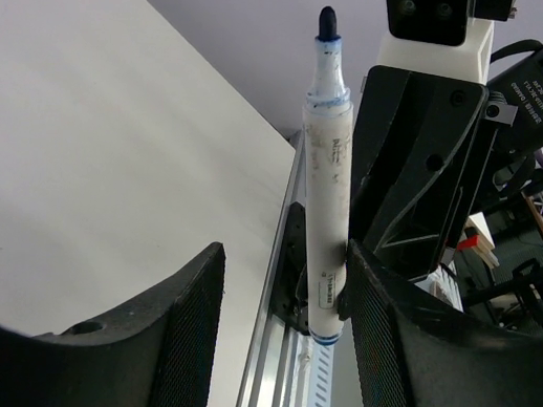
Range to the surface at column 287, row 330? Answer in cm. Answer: Depth: 49.2 cm.
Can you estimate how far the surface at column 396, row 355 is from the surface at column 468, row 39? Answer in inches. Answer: They're about 7.1 in apart.
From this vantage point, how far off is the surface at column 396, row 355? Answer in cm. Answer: Maybe 8.0 cm.
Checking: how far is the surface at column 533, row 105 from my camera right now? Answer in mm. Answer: The surface at column 533, row 105 sits about 237 mm away.
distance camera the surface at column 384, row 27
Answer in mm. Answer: I'd say 645 mm.
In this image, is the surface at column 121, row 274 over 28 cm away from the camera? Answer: Yes
